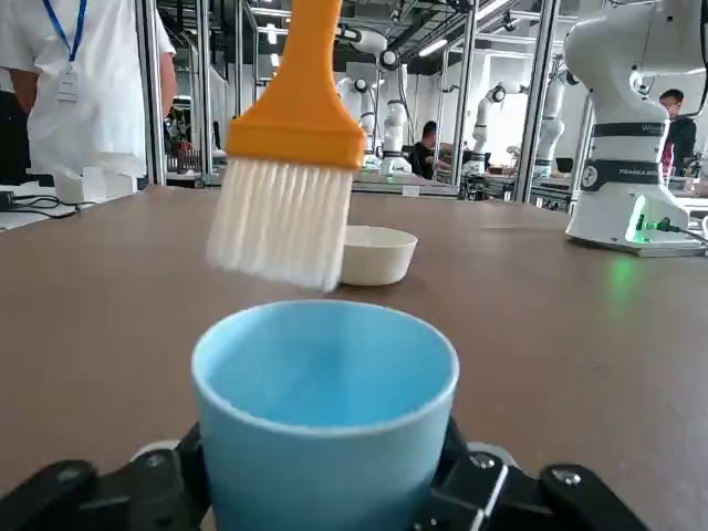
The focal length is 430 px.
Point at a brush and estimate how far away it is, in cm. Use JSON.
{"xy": [290, 166], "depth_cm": 15.5}
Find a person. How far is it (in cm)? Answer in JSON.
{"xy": [90, 77], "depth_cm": 112.4}
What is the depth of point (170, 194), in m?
1.167
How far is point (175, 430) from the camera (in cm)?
21.2
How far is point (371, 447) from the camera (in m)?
0.086
